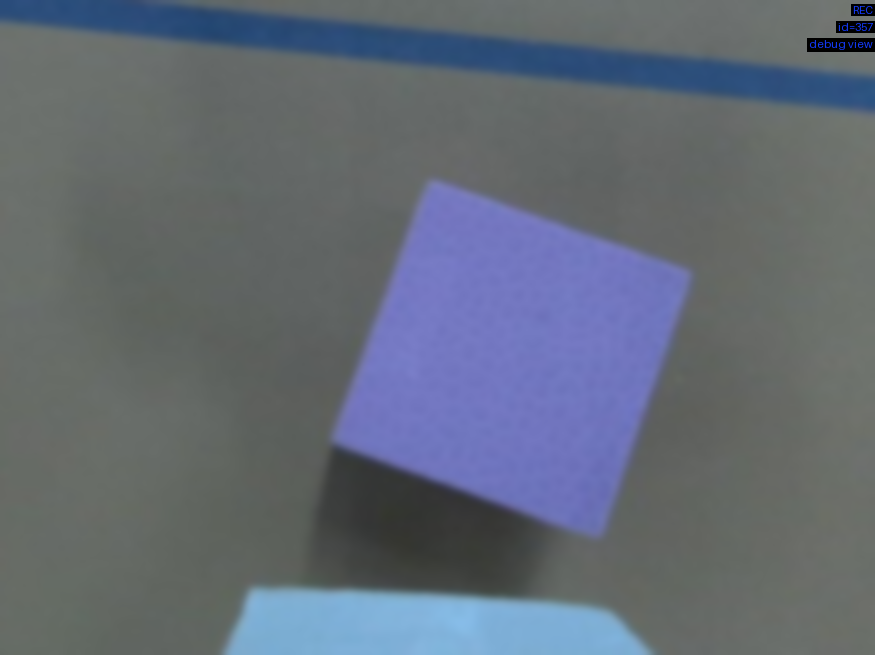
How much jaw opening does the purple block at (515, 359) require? 6.2 cm.
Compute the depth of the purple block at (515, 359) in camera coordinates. 21.2 cm.
